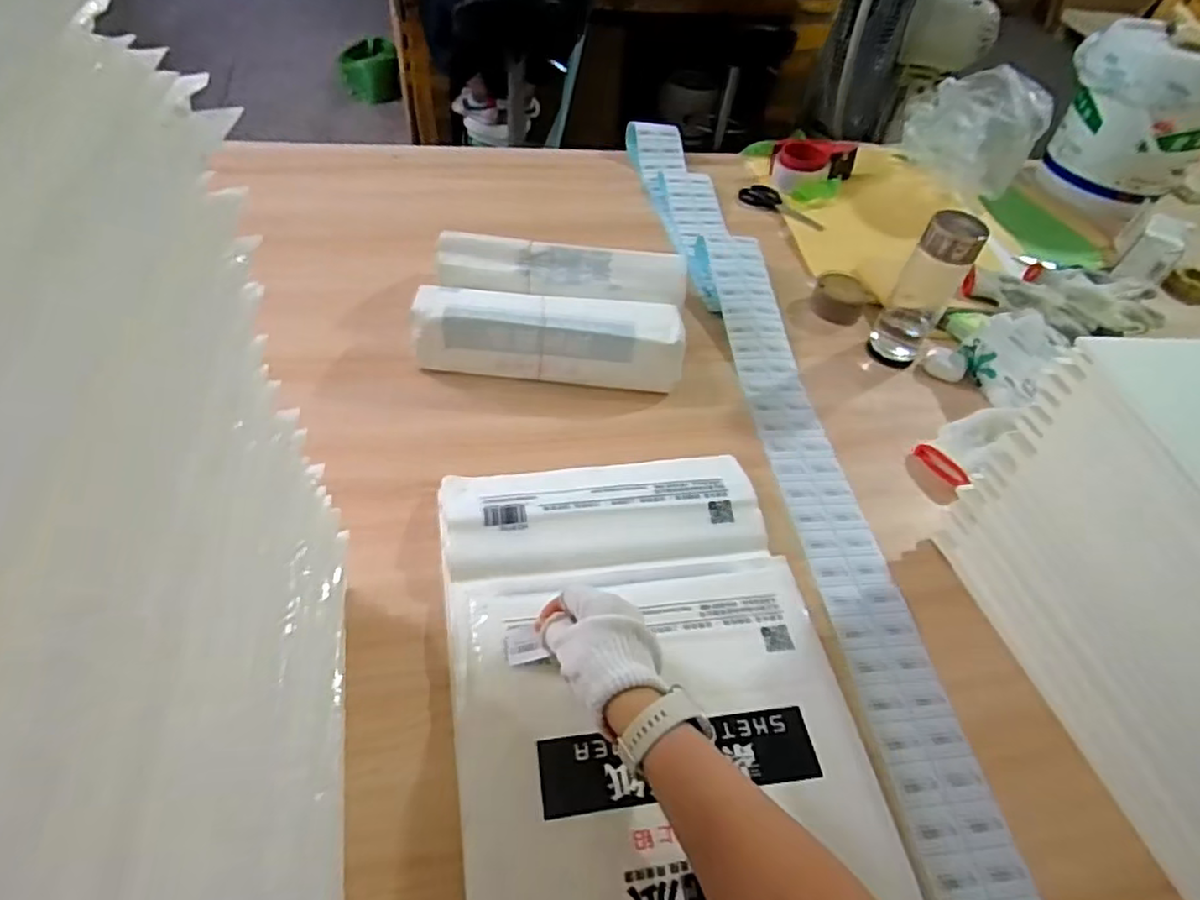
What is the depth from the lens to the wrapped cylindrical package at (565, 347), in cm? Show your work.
Edge pixels: (410, 326), (684, 350)
Physical size across the line of sight: about 31.5 cm
Apparent size = sqrt((684 - 410)^2 + (350 - 326)^2) = 275 px
Focal length: about 660 px
Distance from the camera = focal length * physical size / apparent size = 660 * 31.5 / 275 = 75.6 cm
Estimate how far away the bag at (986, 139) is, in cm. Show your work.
Edge pixels: (1009, 65), (937, 174)
Physical size across the line of sight: about 21.5 cm
Apparent size = sqrt((1009 - 937)^2 + (174 - 65)^2) = 131 px
Distance from the camera = focal length * physical size / apparent size = 660 * 21.5 / 131 = 108.3 cm
